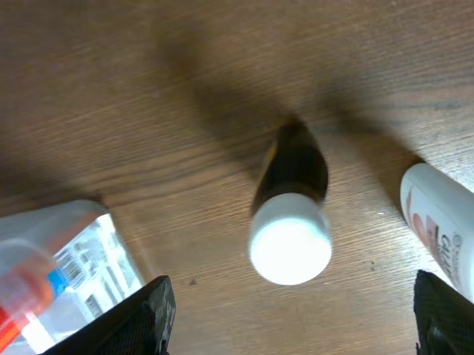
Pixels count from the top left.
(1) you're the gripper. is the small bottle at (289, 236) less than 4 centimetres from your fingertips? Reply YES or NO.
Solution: YES.
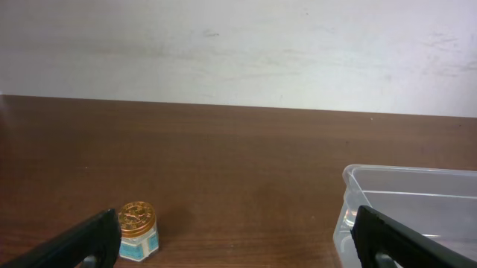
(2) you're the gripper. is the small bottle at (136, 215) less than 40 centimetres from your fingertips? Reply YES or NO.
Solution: YES.
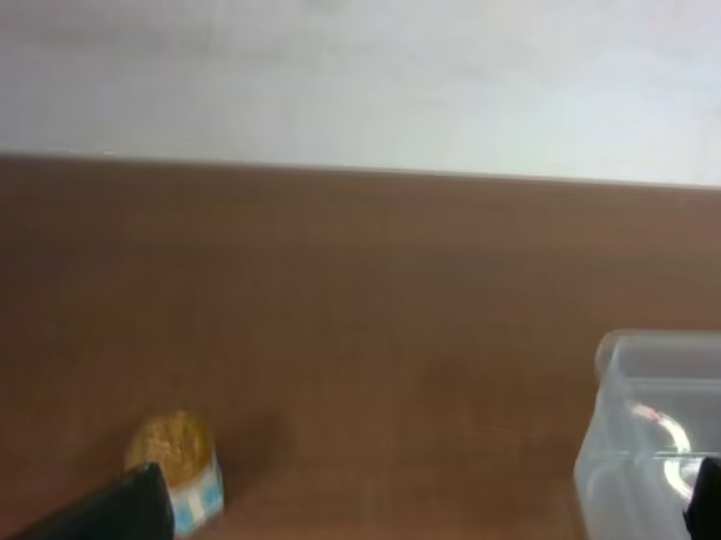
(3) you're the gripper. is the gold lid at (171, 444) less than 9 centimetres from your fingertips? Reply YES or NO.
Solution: NO.
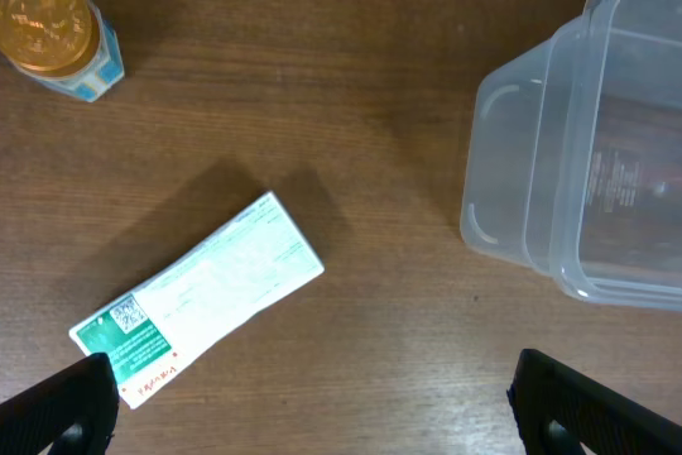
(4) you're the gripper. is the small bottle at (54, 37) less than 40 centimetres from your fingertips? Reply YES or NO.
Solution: YES.
